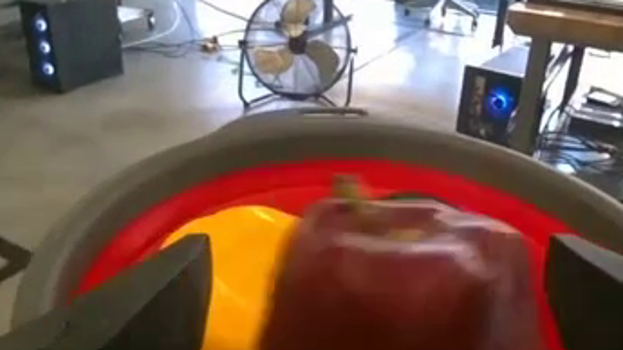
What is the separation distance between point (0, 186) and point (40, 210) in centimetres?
27.1

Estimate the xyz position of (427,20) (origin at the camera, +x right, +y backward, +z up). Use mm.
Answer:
(869, -4330, 1158)

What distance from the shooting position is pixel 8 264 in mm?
1801

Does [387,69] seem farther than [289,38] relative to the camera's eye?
Yes

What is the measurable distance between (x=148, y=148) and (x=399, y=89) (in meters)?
1.35

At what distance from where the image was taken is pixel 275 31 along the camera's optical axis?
2.90 m

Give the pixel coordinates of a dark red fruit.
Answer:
[407, 325]

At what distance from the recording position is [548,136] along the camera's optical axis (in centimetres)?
238.0

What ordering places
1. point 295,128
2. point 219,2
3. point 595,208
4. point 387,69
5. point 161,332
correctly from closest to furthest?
point 161,332
point 595,208
point 295,128
point 387,69
point 219,2

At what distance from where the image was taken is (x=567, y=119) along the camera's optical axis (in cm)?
245.1

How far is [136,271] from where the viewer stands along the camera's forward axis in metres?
0.09

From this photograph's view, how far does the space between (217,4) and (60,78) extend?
1.73 m

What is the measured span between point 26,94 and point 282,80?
4.356ft

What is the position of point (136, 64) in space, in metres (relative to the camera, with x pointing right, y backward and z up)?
(-1.031, -3.492, 0.659)

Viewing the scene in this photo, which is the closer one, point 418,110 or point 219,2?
point 418,110

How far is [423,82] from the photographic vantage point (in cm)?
320.7

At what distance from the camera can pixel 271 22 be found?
290.3 cm

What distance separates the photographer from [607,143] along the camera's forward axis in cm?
242.2
